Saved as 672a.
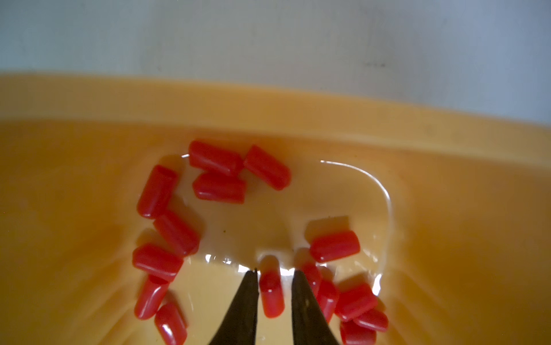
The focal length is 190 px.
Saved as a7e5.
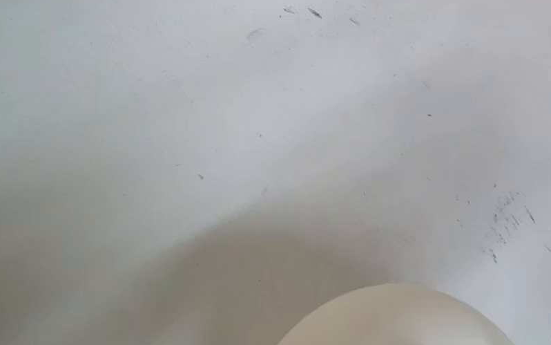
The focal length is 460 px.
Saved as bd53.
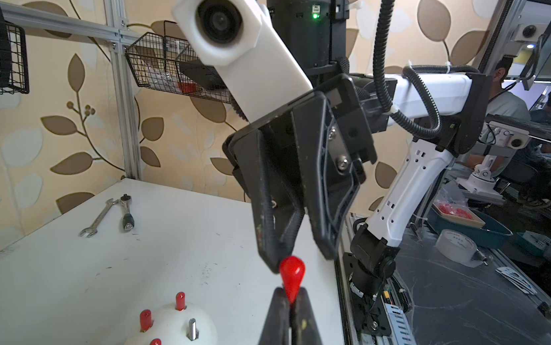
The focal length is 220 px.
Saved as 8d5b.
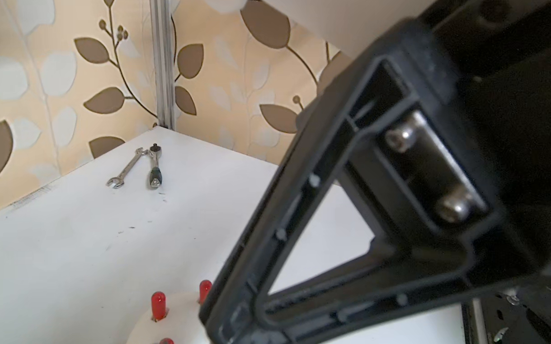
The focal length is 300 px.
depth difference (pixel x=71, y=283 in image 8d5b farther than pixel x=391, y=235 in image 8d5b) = 26 cm
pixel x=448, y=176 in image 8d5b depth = 9 cm
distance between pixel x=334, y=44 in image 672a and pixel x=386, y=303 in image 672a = 13 cm
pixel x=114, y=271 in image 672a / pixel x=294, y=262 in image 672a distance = 9 cm
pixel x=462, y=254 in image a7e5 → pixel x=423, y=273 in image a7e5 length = 3 cm
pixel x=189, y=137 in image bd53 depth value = 78 cm
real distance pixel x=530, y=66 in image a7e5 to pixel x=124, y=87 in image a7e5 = 32 cm
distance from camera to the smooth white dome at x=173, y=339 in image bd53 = 27 cm
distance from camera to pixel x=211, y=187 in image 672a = 9 cm
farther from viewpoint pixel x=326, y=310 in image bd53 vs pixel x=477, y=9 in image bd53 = pixel x=477, y=9 in image bd53
